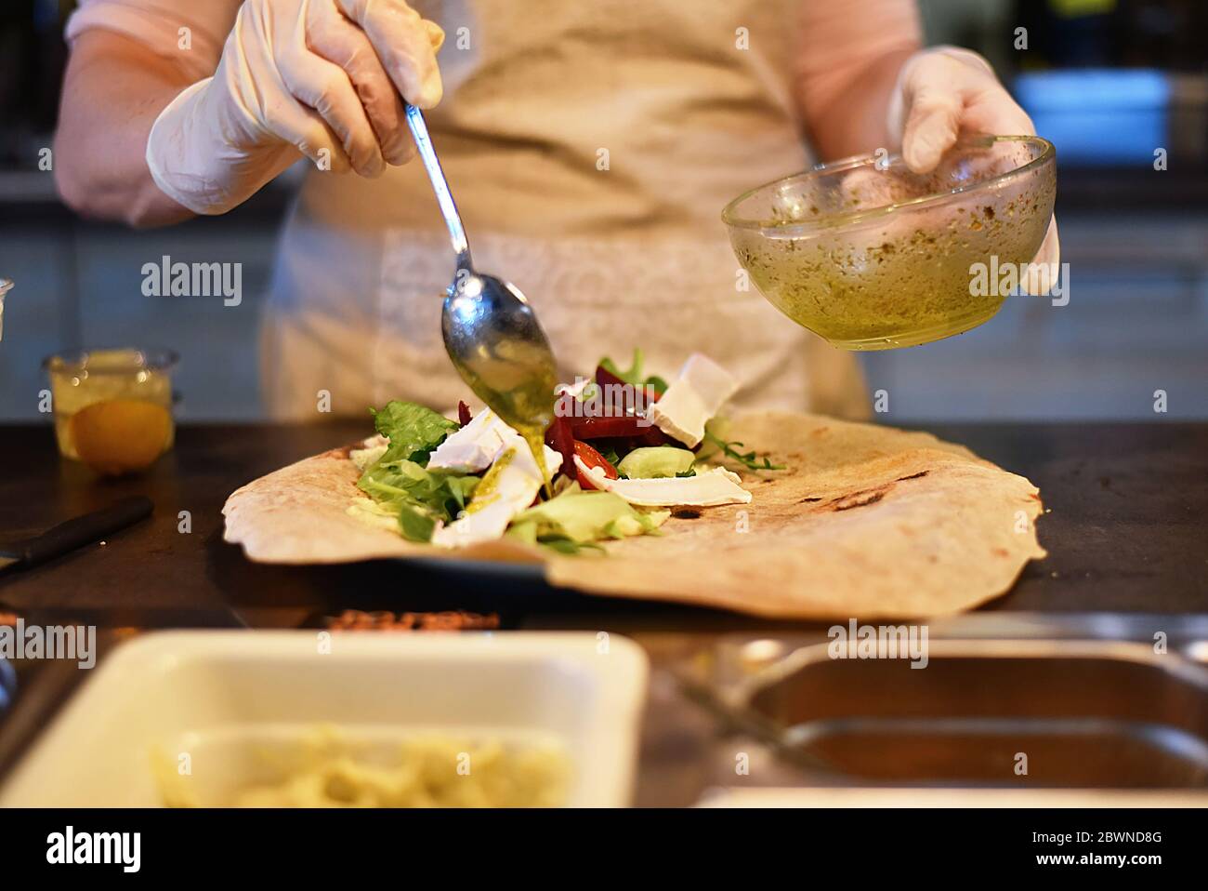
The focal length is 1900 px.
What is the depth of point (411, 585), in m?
0.742
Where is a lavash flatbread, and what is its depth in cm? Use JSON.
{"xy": [754, 551], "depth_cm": 70.7}
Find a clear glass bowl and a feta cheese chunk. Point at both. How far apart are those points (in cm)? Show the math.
Clear glass bowl: pixel (898, 241), depth ≈ 79.1 cm
Feta cheese chunk: pixel (673, 487), depth ≈ 81.3 cm
Offset across the image ≈ 13.9 cm
Depth offset = 81.3 − 79.1 = 2.2 cm
Distance = √(offset across the image² + depth offset²) = √(13.9² + 2.2²) = 14.1 cm
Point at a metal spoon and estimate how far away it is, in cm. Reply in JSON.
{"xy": [490, 322], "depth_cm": 78.6}
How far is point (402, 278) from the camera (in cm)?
104.4
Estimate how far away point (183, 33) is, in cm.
99.6
